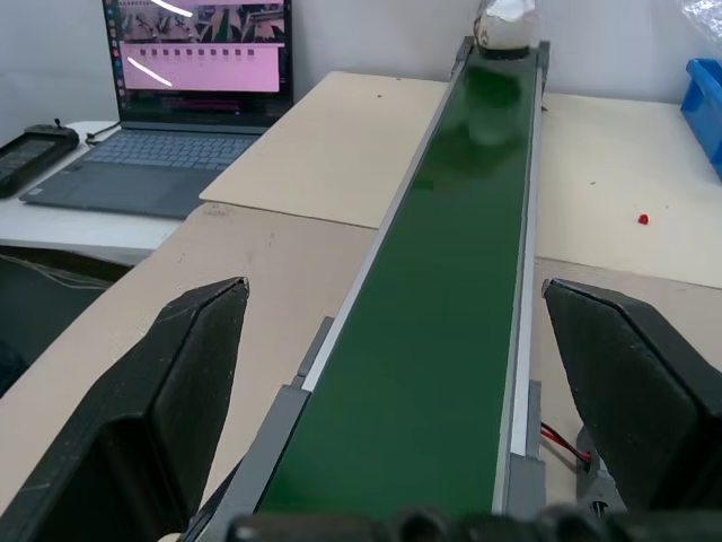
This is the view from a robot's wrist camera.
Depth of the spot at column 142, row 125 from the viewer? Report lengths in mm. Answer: 778
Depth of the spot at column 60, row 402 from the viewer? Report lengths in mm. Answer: 260
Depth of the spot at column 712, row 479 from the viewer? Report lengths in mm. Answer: 61
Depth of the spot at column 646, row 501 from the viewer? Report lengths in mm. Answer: 69
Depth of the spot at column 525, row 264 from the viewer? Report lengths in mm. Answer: 253
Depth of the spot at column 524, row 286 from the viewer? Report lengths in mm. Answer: 239
